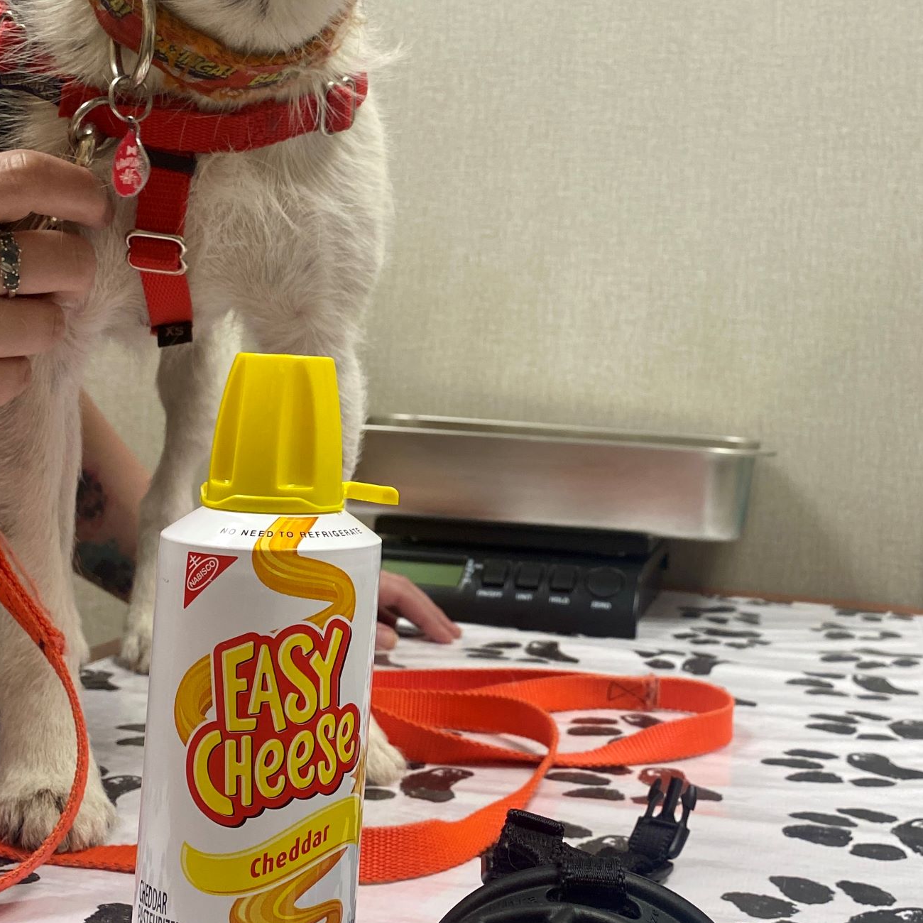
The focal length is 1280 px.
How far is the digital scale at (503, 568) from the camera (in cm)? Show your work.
Edges: (382, 563), (659, 585)
Real size ≈ 29.6 cm
Size in pixels = sqrt((659 - 382)^2 + (585 - 563)^2) = 278 px
Distance from the camera = focal length * real size / size in pixels = 1280 * 29.6 / 278 = 136.3 cm
